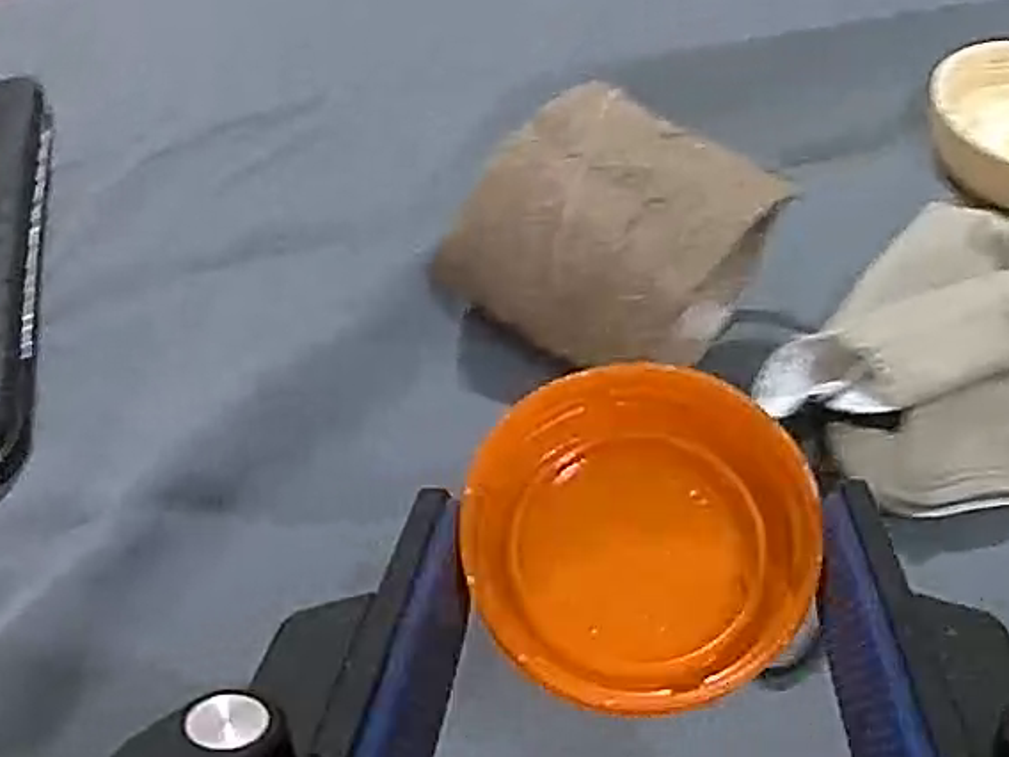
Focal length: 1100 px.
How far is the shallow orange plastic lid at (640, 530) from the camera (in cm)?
12.4
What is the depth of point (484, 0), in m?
0.350
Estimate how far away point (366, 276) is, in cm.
25.2
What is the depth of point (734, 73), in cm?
29.6
